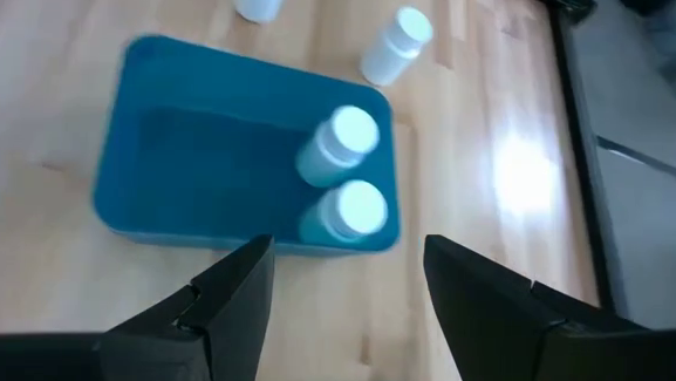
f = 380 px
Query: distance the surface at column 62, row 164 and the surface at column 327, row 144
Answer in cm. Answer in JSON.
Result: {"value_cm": 18}
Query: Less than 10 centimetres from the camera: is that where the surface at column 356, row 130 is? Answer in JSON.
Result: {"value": false}
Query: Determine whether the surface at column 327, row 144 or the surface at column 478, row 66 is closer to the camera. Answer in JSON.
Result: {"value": "surface at column 327, row 144"}
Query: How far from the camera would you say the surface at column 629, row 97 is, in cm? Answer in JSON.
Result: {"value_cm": 241}
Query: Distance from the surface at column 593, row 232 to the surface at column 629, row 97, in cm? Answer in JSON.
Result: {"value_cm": 256}
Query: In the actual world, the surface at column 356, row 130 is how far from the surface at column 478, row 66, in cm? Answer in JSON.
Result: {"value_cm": 28}
